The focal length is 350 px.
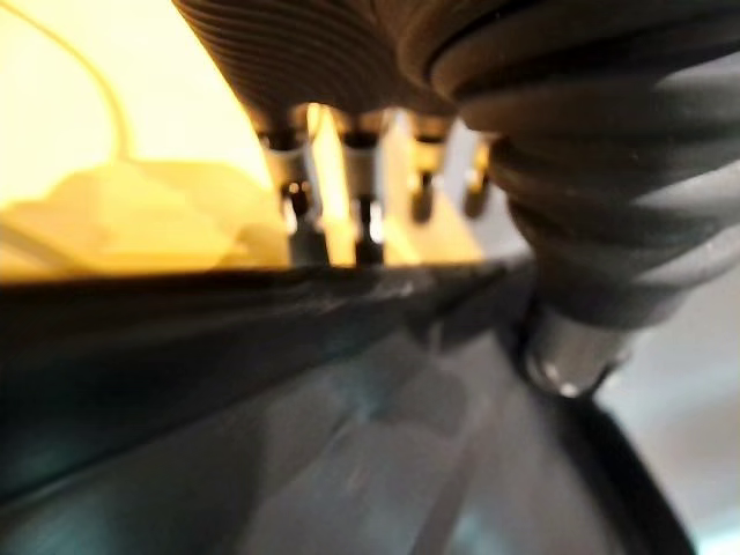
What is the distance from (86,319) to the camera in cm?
7.2

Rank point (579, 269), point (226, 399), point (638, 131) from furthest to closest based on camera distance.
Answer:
point (226, 399)
point (579, 269)
point (638, 131)

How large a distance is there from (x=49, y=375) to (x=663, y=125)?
10.7cm

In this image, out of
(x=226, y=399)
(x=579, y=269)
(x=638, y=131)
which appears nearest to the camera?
(x=638, y=131)

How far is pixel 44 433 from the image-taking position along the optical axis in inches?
2.60

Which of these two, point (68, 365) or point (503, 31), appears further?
point (68, 365)

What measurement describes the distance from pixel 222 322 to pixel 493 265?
12.4 cm

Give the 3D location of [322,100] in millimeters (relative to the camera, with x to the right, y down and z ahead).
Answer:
(-14, -45, 82)

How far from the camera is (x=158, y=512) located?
0.077 m

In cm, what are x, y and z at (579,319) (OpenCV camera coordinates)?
(4.6, 0.7, 8.1)

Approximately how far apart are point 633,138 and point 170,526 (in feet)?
0.369

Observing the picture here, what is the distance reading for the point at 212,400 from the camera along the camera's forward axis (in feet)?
0.308

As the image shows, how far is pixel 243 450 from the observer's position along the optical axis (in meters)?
0.099

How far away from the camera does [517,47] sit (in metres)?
0.046

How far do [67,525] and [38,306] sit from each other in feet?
0.138

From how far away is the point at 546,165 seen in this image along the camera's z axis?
5.5cm

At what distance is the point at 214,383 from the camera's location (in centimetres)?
9.4

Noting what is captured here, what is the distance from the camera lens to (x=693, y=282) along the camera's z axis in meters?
0.071

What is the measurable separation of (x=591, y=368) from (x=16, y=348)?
135 millimetres

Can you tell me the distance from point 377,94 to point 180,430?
0.093m

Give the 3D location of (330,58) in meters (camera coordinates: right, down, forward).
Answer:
(-0.010, -0.044, 0.067)

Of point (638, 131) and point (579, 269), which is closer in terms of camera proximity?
point (638, 131)

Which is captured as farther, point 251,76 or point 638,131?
point 251,76
